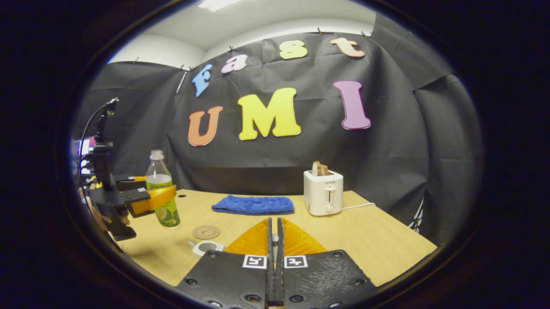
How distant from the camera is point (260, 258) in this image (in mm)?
63

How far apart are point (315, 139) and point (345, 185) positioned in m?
0.310

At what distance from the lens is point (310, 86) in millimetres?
641

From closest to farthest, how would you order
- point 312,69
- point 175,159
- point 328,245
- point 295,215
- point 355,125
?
point 328,245 → point 295,215 → point 355,125 → point 312,69 → point 175,159

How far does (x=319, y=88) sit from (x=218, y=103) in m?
0.654

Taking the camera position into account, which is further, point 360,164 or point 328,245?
point 360,164

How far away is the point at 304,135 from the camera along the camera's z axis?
2.144 feet

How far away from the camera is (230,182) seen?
2.507 ft

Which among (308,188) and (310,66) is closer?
(308,188)

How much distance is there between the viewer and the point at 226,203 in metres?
0.565

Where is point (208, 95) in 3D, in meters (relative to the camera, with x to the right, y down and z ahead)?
(-0.524, -0.540, 0.860)

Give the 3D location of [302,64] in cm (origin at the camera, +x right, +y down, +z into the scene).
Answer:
(16.2, -65.9, 66.2)

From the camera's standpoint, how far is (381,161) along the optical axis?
1.709 feet

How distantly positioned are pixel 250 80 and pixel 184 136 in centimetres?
67.4

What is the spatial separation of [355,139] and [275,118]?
0.426 meters

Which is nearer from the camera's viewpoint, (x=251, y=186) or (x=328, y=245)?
(x=328, y=245)

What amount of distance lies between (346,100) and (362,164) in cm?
36.0

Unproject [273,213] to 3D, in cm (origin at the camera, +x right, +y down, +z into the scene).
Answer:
(-1.3, 24.8, 49.9)

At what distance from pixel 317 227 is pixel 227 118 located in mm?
800

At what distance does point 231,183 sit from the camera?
2.502ft

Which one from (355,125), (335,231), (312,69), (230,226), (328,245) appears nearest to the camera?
(328,245)

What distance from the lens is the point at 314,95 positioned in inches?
24.97

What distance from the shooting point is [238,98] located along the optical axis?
2.554 ft
